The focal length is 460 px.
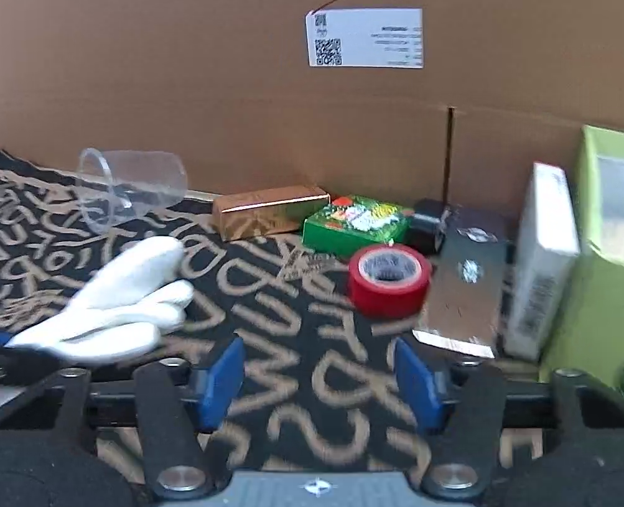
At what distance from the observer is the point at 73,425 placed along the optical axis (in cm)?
6.8

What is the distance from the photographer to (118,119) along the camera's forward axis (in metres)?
0.393

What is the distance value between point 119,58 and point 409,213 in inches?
11.07

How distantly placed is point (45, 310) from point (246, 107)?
20.8 cm

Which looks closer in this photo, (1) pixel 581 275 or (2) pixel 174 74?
(1) pixel 581 275

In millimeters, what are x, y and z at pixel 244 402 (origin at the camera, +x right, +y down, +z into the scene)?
(-31, 69, 203)

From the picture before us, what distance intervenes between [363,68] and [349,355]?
0.187 m

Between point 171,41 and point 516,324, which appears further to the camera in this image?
point 171,41

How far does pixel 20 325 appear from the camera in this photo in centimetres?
24.4

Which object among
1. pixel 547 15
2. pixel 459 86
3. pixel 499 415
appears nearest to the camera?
pixel 499 415

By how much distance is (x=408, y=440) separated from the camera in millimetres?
181

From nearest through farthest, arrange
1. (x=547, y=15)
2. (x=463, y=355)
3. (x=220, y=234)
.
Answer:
(x=463, y=355) → (x=547, y=15) → (x=220, y=234)

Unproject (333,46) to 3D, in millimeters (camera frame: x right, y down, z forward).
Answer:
(14, -140, 290)

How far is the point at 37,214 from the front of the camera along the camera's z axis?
36.3 cm

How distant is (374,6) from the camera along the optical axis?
26.5 centimetres

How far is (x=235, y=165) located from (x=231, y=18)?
120 millimetres

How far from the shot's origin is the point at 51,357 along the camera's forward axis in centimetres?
16.9

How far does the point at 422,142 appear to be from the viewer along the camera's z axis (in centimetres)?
30.5

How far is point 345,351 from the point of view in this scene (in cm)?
23.0

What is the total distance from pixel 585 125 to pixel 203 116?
286mm

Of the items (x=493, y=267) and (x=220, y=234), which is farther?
(x=220, y=234)

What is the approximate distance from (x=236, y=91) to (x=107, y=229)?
147mm

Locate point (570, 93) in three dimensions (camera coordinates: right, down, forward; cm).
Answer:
(16.5, -10.1, 24.7)
